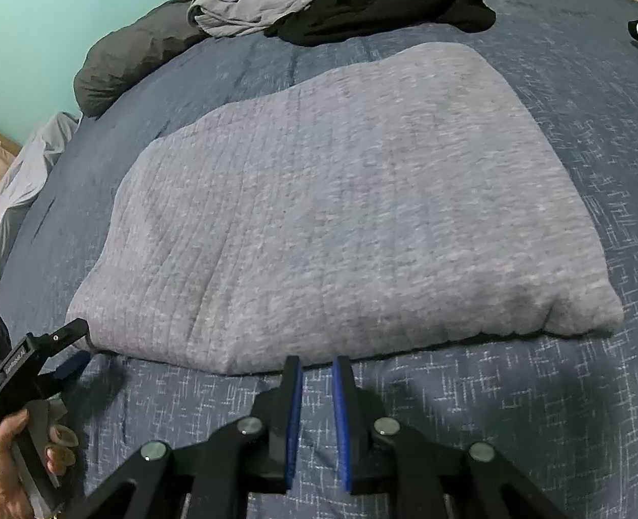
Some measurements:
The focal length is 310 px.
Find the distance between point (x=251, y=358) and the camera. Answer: approximately 17.8 cm
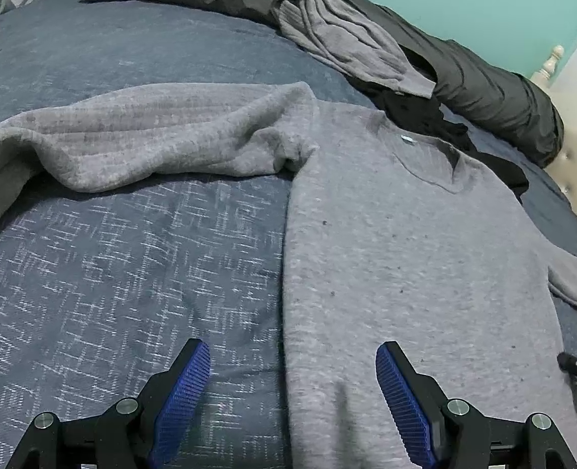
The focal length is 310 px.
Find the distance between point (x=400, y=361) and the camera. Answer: approximately 9.3 cm
